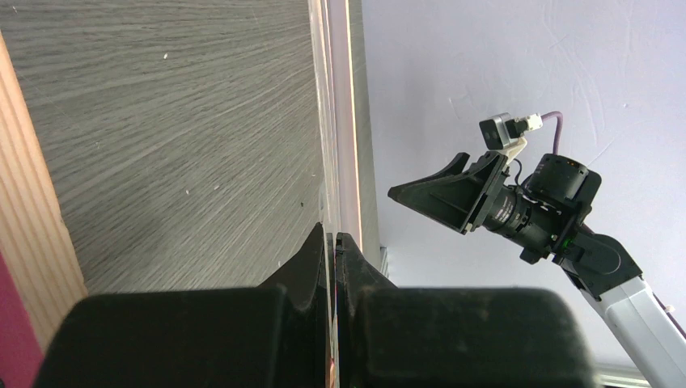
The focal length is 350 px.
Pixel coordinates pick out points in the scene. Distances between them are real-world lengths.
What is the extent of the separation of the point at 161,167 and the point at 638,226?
0.754m

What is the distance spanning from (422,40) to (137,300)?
590 millimetres

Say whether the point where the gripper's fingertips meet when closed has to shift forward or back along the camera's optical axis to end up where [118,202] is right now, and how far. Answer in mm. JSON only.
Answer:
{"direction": "back", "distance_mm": 27}

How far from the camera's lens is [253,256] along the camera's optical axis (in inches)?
8.46

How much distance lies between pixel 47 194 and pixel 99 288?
0.042 meters

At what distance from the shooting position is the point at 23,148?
8.3 centimetres

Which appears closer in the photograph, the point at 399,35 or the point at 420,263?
the point at 399,35

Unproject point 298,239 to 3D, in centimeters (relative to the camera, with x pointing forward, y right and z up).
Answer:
(28.3, -3.6, -3.6)

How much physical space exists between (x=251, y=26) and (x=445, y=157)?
48.2 cm

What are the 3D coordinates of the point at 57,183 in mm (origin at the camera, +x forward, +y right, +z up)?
(102, -85, 3)

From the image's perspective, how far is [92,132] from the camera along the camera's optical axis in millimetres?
113

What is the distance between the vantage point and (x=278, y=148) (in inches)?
9.68

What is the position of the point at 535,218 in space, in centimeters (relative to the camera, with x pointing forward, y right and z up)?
(41.1, 22.8, -2.8)

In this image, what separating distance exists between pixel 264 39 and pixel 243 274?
14.9 centimetres

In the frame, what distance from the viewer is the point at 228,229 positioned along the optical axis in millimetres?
189

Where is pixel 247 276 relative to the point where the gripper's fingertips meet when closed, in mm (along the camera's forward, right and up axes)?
(59, -54, -30)

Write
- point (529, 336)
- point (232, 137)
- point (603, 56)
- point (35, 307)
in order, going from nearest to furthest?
point (529, 336) < point (35, 307) < point (232, 137) < point (603, 56)

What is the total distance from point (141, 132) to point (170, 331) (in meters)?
0.123

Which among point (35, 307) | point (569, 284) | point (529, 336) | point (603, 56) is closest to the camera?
point (529, 336)

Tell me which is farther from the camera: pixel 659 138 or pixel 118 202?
pixel 659 138

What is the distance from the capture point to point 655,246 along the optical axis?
61.3 cm

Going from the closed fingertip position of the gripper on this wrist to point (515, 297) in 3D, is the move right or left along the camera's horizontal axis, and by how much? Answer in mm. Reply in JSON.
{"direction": "right", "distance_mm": 21}

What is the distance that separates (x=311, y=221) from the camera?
0.313 metres

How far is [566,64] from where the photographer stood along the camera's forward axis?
0.521 metres

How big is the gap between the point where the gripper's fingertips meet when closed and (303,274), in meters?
0.057

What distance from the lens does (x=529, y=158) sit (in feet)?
1.944

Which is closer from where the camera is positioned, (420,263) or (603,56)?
(603,56)
